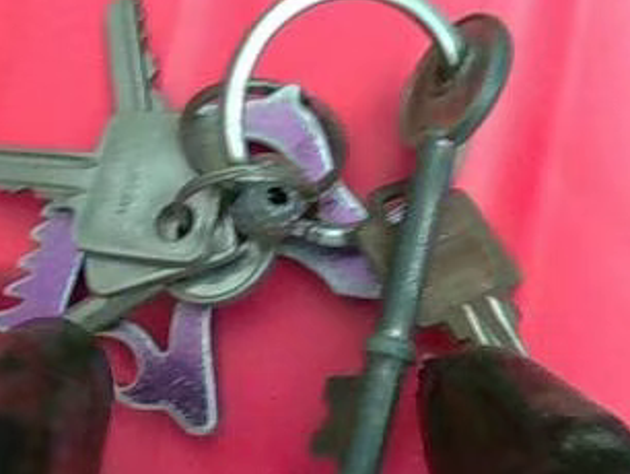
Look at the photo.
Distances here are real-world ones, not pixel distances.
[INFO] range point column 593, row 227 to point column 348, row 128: 3.6 centimeters
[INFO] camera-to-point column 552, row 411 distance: 7.8 centimeters
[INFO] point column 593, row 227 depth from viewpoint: 11.9 centimeters
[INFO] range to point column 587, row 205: 12.0 centimeters
